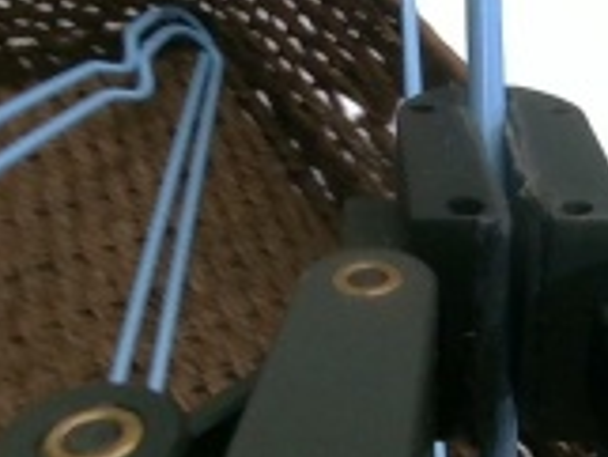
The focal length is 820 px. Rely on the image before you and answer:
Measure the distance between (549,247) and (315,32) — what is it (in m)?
0.266

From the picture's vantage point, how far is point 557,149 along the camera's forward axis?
0.100m

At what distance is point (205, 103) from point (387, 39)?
0.393 feet

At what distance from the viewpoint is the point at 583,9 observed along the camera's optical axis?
0.532m

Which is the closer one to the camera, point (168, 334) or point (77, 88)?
point (168, 334)

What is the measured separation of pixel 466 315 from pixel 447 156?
0.022 metres

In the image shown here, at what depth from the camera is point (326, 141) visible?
1.117 feet

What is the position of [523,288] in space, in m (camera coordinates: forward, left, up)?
(0.092, -0.025, -0.007)

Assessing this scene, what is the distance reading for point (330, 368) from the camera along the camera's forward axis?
0.226 ft

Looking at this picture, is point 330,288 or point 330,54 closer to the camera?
point 330,288

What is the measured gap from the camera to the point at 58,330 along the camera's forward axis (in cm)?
30.6

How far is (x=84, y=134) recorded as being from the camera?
368mm

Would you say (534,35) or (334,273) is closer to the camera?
(334,273)

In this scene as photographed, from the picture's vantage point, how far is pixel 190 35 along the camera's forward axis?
40.6 cm

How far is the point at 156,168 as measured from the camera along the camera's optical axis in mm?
363

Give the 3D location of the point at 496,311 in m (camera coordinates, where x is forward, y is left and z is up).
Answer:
(0.091, -0.022, -0.009)

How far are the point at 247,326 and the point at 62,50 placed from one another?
0.547 ft

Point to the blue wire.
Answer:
(485,5)
